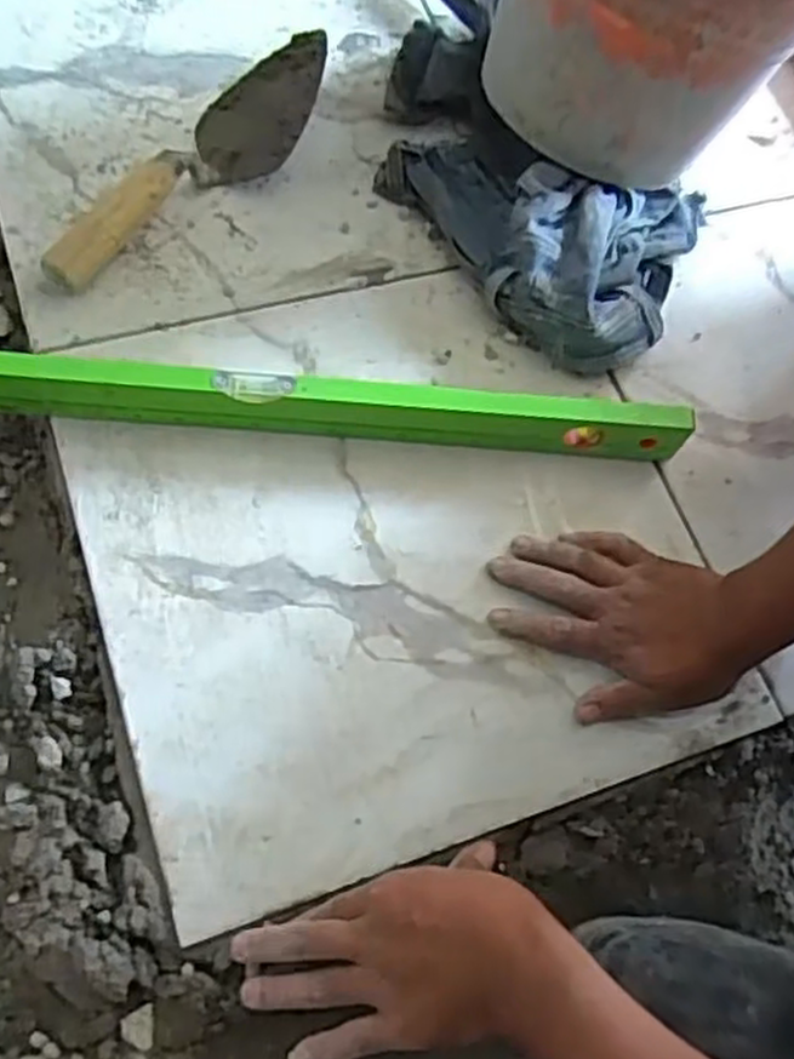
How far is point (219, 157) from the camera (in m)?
0.658
